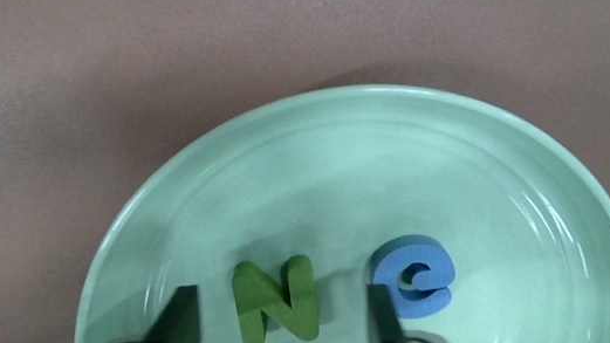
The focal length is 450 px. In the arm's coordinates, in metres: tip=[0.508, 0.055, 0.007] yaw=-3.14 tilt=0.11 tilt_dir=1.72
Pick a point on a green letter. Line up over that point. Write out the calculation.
Green letter: pixel (260, 299)
Where the gripper would land: (282, 301)
Gap right in the image ≈ -0.008 m
Gap up in the image ≈ 0.001 m
Image right, in the arm's axes = (cos(yaw), sin(yaw)) = (cos(-3.14), sin(-3.14)) = (-1.000, -0.002)
Image up, in the arm's axes = (-sin(yaw), cos(yaw)) = (0.002, -1.000)
Move = gap right × image right + gap up × image up = -0.008 × (-1.000, -0.002) + 0.001 × (0.002, -1.000) = (0.008, -0.001) m
Goal = tip + move = (0.508, 0.055) + (0.008, -0.001) = (0.516, 0.054) m
Distance to move = √(0.008² + (-0.001)²) = 0.008 m
Lined up before moving (within 0.02 m)? 0.008 < 0.02, so yes
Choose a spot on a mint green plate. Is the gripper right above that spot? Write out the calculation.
Mint green plate: pixel (328, 173)
Where the gripper would land: (282, 301)
Gap right in the image ≈ 0.017 m
Gap up in the image ≈ 0.047 m
Image right, in the arm's axes = (cos(yaw), sin(yaw)) = (cos(-3.14), sin(-3.14)) = (-1.000, -0.002)
Image up, in the arm's axes = (-sin(yaw), cos(yaw)) = (0.002, -1.000)
Move = gap right × image right + gap up × image up = 0.017 × (-1.000, -0.002) + 0.047 × (0.002, -1.000) = (-0.017, -0.047) m
Goal = tip + move = (0.508, 0.055) + (-0.017, -0.047) = (0.491, 0.008) m
Distance to move = √((-0.017)² + (-0.047)²) = 0.050 m
Lined up (within 0.02 m)? 0.050 ≥ 0.02, so no
